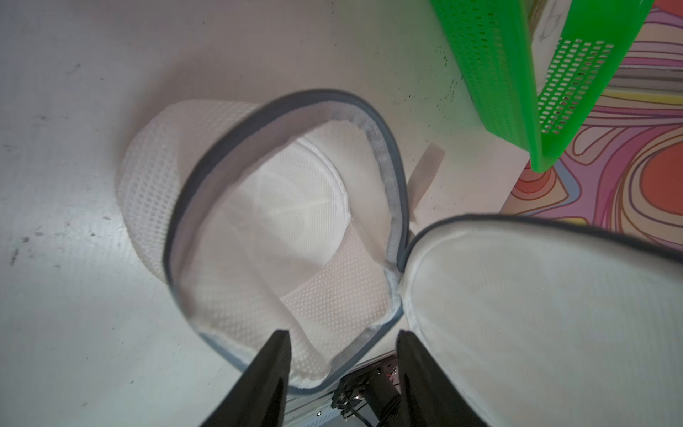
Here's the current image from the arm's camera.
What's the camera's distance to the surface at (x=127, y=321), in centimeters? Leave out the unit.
17.9

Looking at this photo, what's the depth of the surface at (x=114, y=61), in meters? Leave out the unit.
0.121

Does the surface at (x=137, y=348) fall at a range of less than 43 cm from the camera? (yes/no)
Yes.

